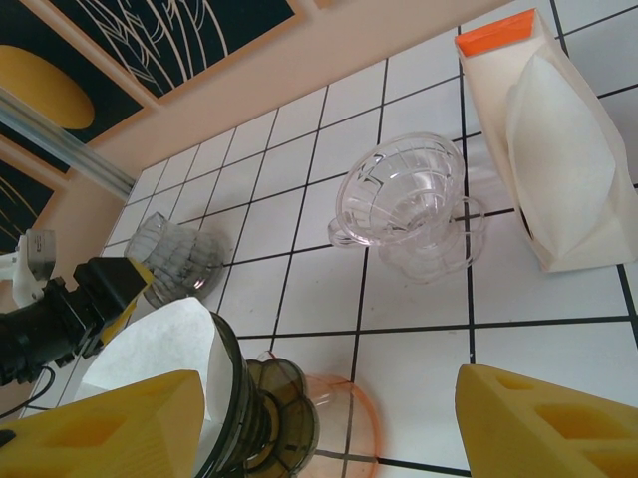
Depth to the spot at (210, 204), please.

Somewhere near 0.625m.

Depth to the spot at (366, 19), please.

Somewhere near 0.515m.

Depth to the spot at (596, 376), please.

Somewhere near 0.242m.

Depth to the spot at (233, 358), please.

Somewhere near 0.192m.

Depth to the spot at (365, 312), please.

Somewhere near 0.362m.

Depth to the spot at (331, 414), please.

Somewhere near 0.323m.

